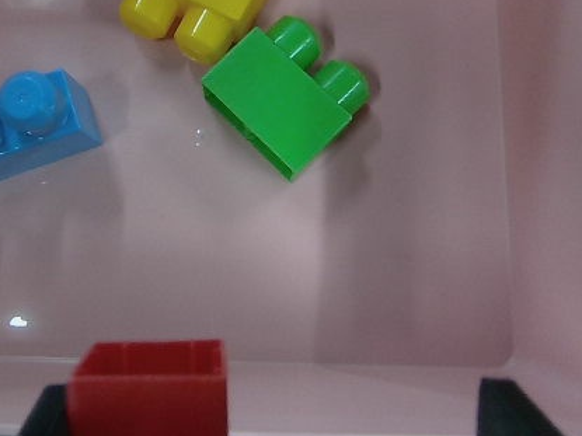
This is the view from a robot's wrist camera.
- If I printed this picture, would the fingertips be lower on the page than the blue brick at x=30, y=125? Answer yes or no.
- Yes.
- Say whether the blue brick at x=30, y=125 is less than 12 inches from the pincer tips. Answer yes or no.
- yes
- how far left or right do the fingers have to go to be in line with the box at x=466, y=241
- Roughly 4.1 inches to the right for the box at x=466, y=241.
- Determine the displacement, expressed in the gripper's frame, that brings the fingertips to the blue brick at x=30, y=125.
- Measured from the fingertips in the tool frame, the blue brick at x=30, y=125 lies 3.8 inches to the left, 2.3 inches up and 5.1 inches forward.
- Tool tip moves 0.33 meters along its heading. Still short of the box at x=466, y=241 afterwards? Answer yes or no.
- no
